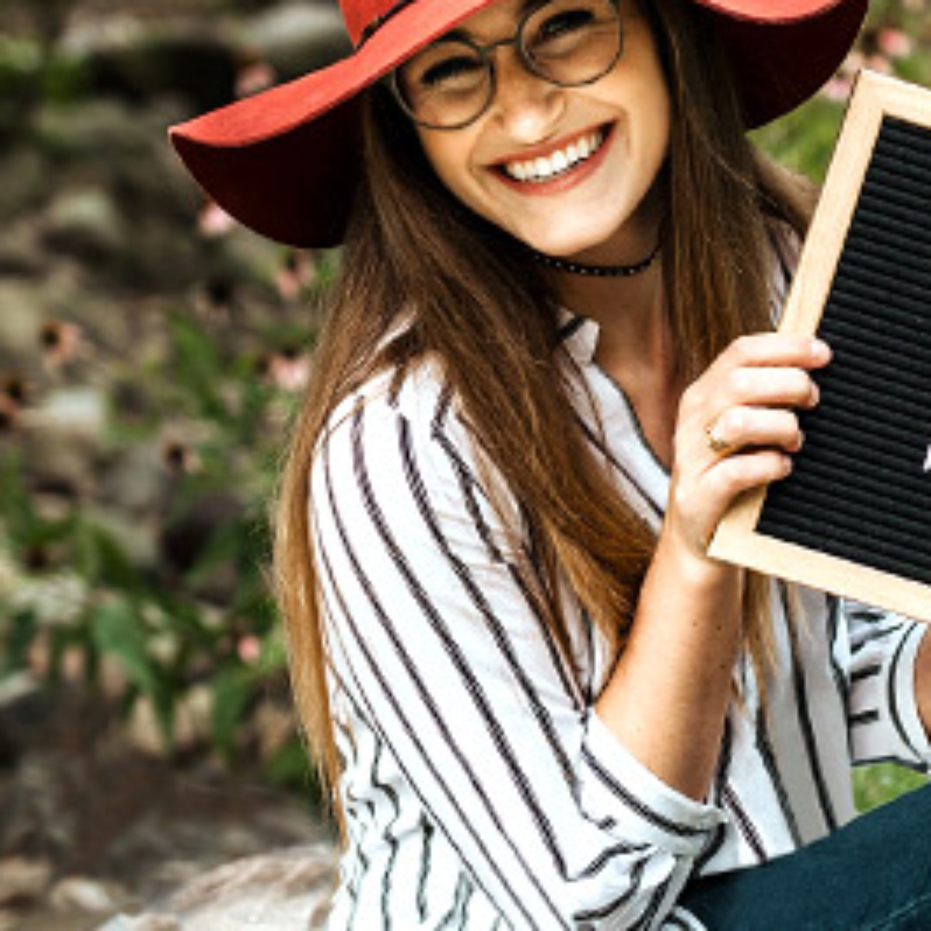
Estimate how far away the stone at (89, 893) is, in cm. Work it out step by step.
Endpoints: (47, 894), (122, 904)
True size ≈ 11.4 cm
Size in pixels = √((122 - 47)² + (904 - 894)²) = 76 px
Focal length ≈ 2330 px
Distance = focal length · true size / size in pixels = 2330 · 11.4 / 76 = 349.5 cm
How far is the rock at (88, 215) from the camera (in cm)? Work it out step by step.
Endpoints: (39, 221), (124, 221)
True size ≈ 32.0 cm
Size in pixels = 124 - 39 = 85 px
Distance = focal length · true size / size in pixels = 2330 · 32.0 / 85 = 877.2 cm
